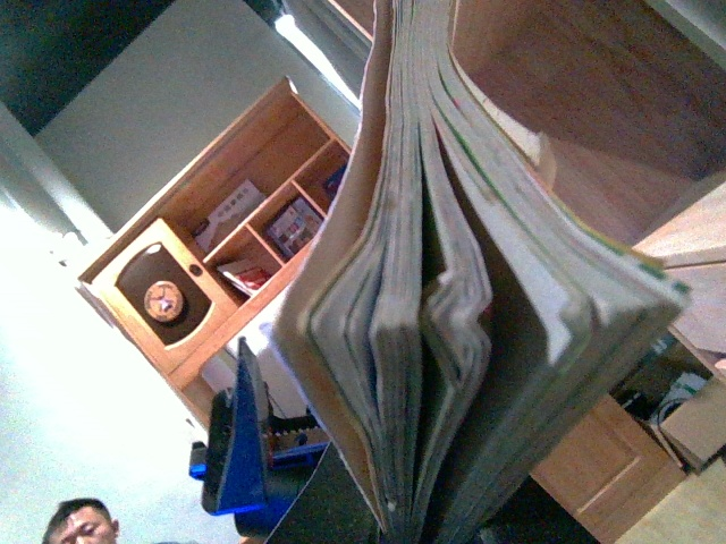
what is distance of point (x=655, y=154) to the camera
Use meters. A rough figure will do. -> approximately 0.59 meters
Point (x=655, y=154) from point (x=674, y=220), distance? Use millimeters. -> approximately 102 millimeters
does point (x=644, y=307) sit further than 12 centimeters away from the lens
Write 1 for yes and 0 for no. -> 0
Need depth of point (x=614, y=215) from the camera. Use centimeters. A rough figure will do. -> approximately 61 centimeters
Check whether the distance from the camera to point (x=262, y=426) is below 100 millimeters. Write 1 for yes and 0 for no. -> 0
